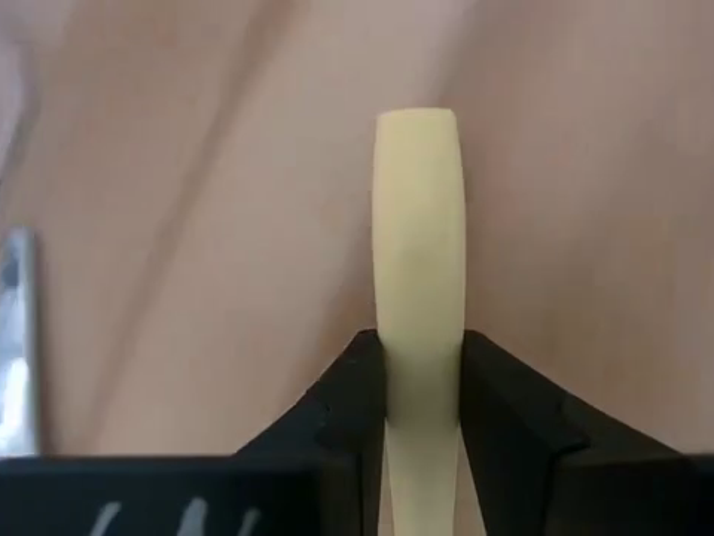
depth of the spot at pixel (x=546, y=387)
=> The range from the camera to the spot at pixel (x=546, y=387) is 7.4cm.
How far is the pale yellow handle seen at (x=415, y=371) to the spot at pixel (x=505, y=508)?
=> The straight-line distance between the pale yellow handle seen at (x=415, y=371) and the spot at pixel (x=505, y=508) is 2.9cm.
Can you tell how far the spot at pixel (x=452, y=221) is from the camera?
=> Seen from the camera, the spot at pixel (x=452, y=221) lies at a depth of 9.3cm.
